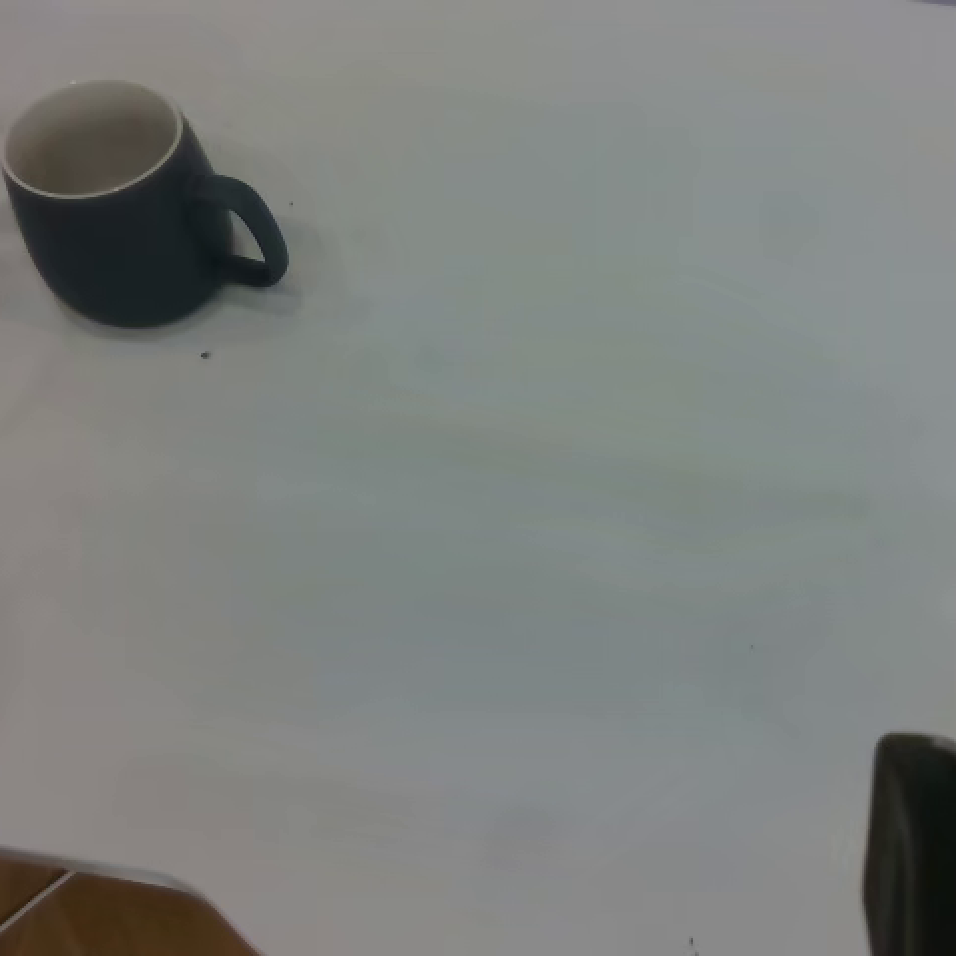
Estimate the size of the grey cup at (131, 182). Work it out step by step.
Physical size ~ 10.8 cm
Opposite edges: (94, 82), (182, 317)
Size in pixels = sqrt((182 - 94)**2 + (317 - 82)**2) = 251 px
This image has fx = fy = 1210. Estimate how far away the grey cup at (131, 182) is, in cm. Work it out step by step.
Distance from the camera = focal length * physical size / size in pixels = 1210 * 10.8 / 251 = 52.1 cm
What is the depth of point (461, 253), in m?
0.606
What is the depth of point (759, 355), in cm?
57.3
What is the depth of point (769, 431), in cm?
55.1
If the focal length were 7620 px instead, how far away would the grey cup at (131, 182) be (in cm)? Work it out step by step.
Distance from the camera = focal length * physical size / size in pixels = 7620 * 10.8 / 251 = 327.9 cm
